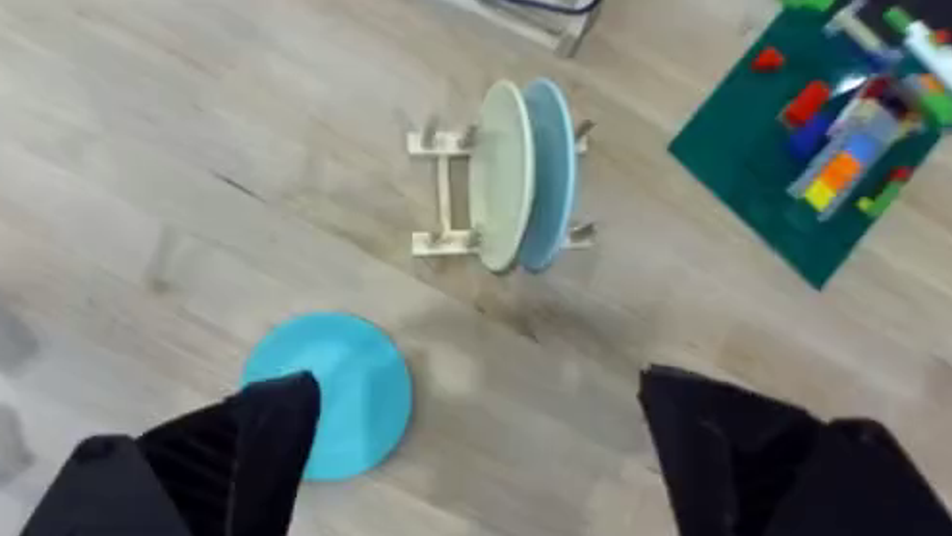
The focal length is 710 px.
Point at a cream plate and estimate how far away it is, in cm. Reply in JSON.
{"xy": [503, 174], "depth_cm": 43.7}
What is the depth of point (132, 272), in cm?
47.0
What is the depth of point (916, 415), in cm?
55.0
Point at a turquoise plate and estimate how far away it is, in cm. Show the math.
Location: (334, 390)
Edges: (289, 321), (383, 462)
Apparent size = sqrt((383 - 289)**2 + (462 - 321)**2) = 169 px
True size ~ 11.6 cm
Distance = focal length * true size / apparent size = 710 * 11.6 / 169 = 48.7 cm
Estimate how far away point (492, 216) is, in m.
0.466
